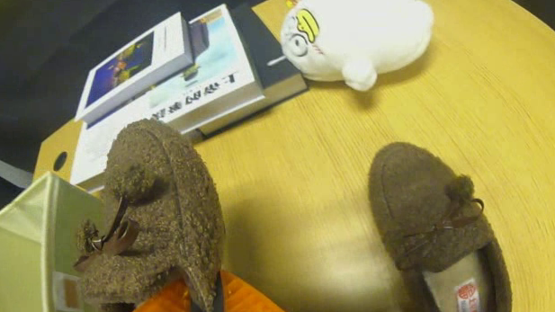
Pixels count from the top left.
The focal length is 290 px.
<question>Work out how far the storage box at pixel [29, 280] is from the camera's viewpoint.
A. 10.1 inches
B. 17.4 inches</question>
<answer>A. 10.1 inches</answer>
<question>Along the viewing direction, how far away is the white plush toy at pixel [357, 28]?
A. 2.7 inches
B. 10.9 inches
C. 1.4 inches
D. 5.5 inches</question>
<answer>B. 10.9 inches</answer>
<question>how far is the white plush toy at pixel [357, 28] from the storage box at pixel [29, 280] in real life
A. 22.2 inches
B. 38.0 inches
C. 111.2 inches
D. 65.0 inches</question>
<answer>A. 22.2 inches</answer>
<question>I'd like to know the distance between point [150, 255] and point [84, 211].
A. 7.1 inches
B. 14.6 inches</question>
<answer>A. 7.1 inches</answer>
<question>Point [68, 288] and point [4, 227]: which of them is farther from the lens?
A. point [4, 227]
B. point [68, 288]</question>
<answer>A. point [4, 227]</answer>
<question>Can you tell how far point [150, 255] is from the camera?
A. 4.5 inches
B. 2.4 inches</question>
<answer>A. 4.5 inches</answer>
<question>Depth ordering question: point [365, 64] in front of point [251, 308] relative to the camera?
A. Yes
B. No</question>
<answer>B. No</answer>
